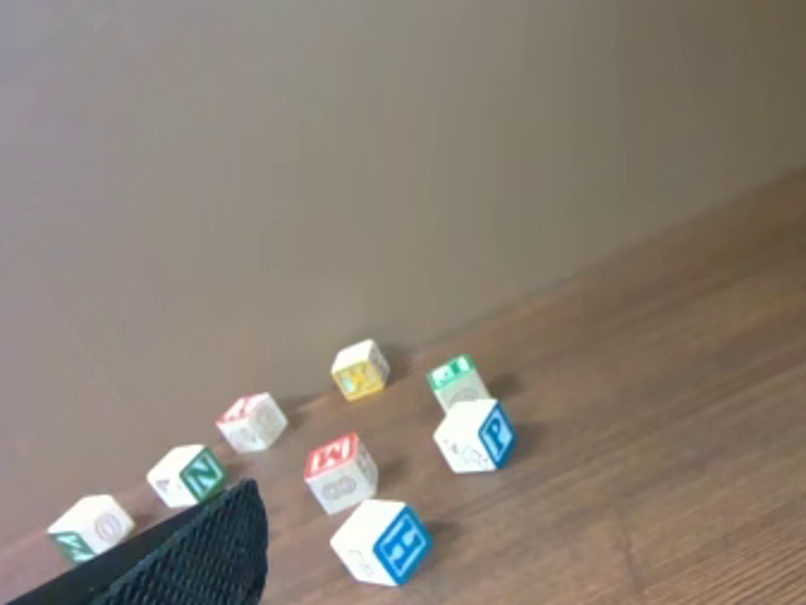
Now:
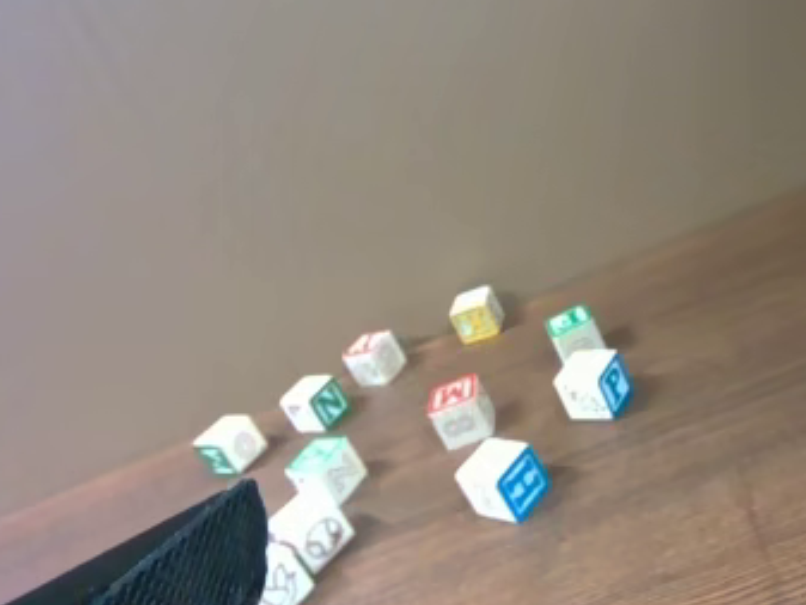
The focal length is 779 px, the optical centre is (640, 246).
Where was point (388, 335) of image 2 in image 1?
[266, 398]
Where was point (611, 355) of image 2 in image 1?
[491, 404]
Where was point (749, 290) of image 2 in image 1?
[631, 329]
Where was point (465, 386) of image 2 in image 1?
[343, 446]
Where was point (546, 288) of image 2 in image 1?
[432, 338]
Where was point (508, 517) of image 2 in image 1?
[387, 581]
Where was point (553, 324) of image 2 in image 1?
[435, 376]
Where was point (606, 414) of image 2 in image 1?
[488, 466]
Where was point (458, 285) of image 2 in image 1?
[338, 342]
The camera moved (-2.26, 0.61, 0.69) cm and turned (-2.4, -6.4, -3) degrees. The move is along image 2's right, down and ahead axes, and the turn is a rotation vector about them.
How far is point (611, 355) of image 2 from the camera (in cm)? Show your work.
Match in image 1: (491, 404)
Lens distortion: small
Corrected for the turn = (491, 404) rotated by (2.4, 6.4, 3) degrees = (573, 363)
Shift in x = 573 - 611 = -38 px
Pixels from centre = 573 - 640 = -67 px
Depth = (focal length * move right - pixels from centre * move ahead) / shift = (779 * (-2.26) - (-67) * 0.69) / (-38) = (-1760.54 - (-46.23)) / (-38) = -1714.31 / (-38) = 45.1 cm
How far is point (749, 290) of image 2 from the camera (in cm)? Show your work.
Match in image 1: (631, 329)
Lens distortion: small
Corrected for the turn = (631, 329) rotated by (2.4, 6.4, 3) degrees = (715, 298)
Shift in x = 715 - 749 = -34 px
Pixels from centre = 715 - 640 = 75 px
Depth = (focal length * move right - pixels from centre * move ahead) / shift = (779 * (-2.26) - 75 * 0.69) / (-34) = (-1760.54 - 51.75) / (-34) = -1812.29 / (-34) = 53.3 cm
